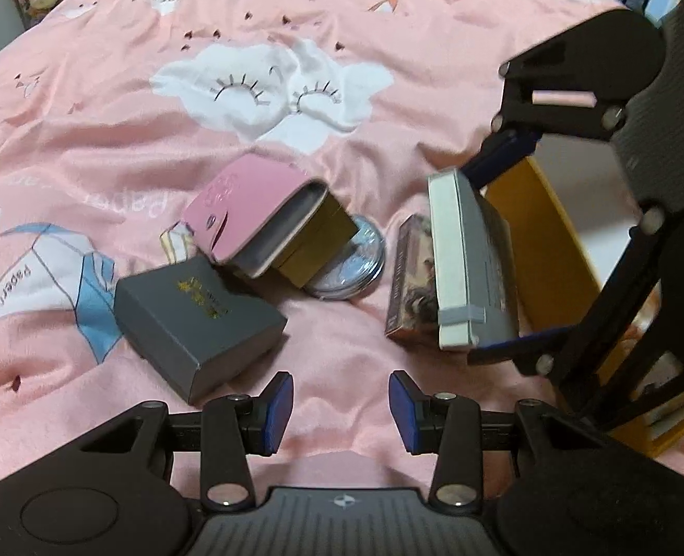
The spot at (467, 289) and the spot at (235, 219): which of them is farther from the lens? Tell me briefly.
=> The spot at (235, 219), by depth.
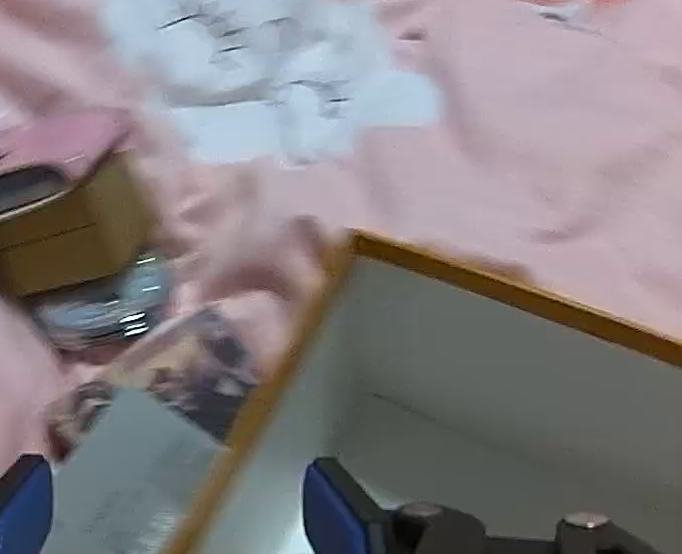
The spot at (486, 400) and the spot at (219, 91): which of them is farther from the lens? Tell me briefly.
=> The spot at (219, 91), by depth.
